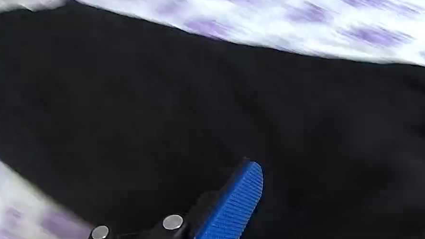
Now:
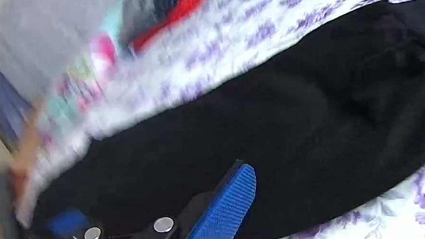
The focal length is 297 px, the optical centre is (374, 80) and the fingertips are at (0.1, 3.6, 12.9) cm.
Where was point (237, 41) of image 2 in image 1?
[277, 3]
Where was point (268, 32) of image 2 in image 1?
[316, 17]
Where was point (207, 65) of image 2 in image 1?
[233, 6]
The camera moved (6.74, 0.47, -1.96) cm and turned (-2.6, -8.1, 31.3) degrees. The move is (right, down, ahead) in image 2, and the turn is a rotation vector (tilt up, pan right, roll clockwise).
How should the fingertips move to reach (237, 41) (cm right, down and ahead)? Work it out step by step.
In image 1: (277, 3)
Lens distortion: too large to triangulate
Estimated depth ≈ 30.4 cm
Right of the camera ≈ -15.2 cm
Down from the camera ≈ -4.3 cm
Offset = (right, down, depth) − fingertips = (-15.2, -4.3, 30.4) − (0.1, 3.6, 12.9) = (-15.3, -7.9, 17.5) cm
Is that point where the fingertips would close? no
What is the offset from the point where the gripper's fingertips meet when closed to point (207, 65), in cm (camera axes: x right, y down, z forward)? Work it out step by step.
In image 1: (233, 6)
Lens distortion: too large to triangulate
Estimated depth ≈ 29.1 cm
Right of the camera ≈ -18.5 cm
Down from the camera ≈ -1.7 cm
Offset = (right, down, depth) − fingertips = (-18.5, -1.7, 29.1) − (0.1, 3.6, 12.9) = (-18.6, -5.3, 16.2) cm
Is that point where the fingertips would close? no
